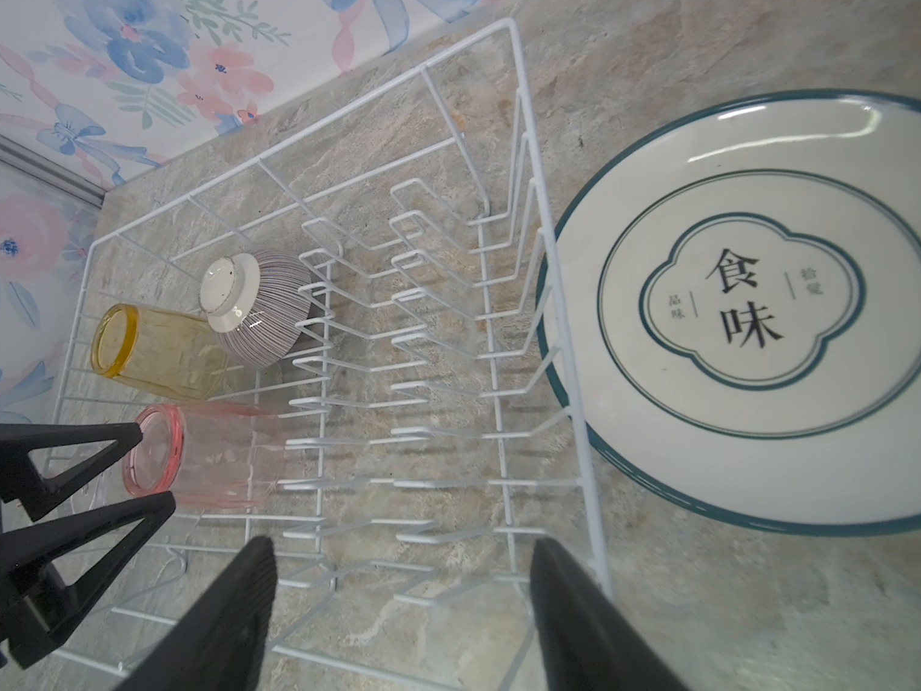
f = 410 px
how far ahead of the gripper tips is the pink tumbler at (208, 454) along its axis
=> 16.7 centimeters
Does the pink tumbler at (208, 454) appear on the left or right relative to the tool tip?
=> left
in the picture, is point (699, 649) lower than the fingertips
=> yes
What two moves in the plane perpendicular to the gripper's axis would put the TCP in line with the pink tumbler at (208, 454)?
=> left by 13.8 centimeters; down by 12.5 centimeters
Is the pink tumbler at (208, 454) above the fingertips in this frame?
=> yes
